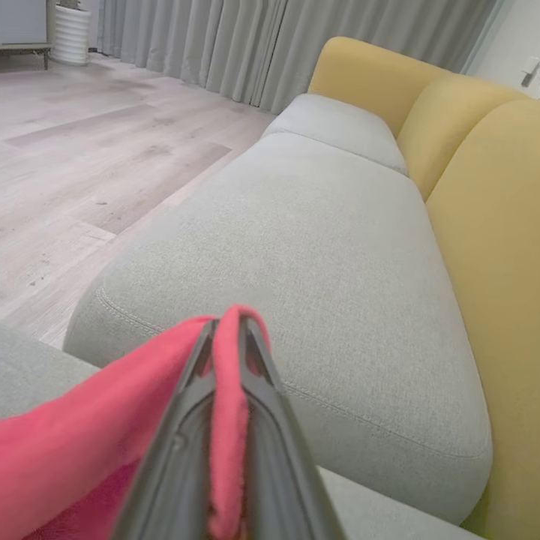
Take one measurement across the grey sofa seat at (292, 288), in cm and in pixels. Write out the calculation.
True size ≈ 51.8 cm
Endpoints: (153, 226), (477, 372)
Size in pixels = √((477 − 153)² + (372 − 226)²) = 355 px
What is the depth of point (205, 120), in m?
2.419
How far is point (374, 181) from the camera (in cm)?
102.2
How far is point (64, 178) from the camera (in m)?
1.360
